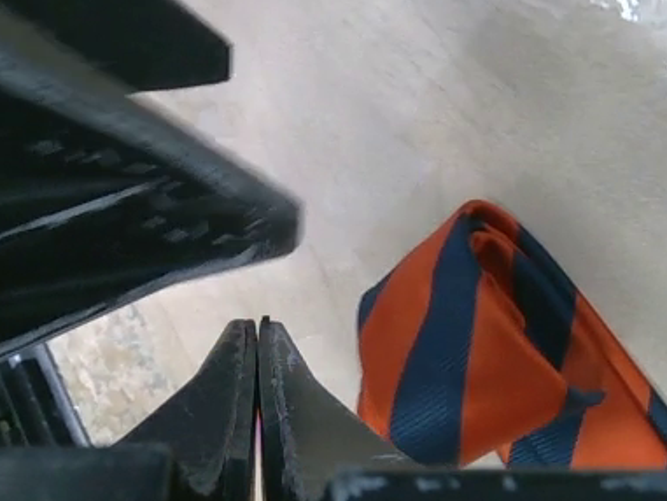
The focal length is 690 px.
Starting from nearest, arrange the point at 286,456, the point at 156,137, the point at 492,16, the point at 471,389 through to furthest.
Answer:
the point at 286,456 < the point at 156,137 < the point at 471,389 < the point at 492,16

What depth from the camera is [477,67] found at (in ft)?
0.770

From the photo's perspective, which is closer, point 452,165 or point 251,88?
point 452,165

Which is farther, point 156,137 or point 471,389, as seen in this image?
point 471,389

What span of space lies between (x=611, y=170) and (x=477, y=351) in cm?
7.7

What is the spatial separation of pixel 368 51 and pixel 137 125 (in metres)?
0.164

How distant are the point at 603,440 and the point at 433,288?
73 mm

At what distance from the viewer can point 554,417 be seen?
17.9 cm

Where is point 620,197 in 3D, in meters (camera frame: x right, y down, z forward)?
(0.084, -0.016, 0.211)

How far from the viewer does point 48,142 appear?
0.106 metres

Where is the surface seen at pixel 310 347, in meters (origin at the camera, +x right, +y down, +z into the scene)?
(-0.010, 0.039, 0.280)

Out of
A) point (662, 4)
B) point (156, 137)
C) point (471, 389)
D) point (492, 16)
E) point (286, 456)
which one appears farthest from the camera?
point (492, 16)

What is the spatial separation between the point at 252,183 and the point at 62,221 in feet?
0.115

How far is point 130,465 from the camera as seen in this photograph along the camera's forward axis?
33mm

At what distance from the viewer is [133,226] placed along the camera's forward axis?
123 mm

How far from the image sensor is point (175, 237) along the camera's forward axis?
128 millimetres

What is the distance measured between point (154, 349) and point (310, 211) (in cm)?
11.9

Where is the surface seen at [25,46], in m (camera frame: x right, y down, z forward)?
(-0.044, -0.029, 0.093)

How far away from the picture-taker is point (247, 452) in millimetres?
79

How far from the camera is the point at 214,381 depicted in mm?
104

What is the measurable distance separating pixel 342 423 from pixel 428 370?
0.313 feet

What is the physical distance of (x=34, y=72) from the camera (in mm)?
93
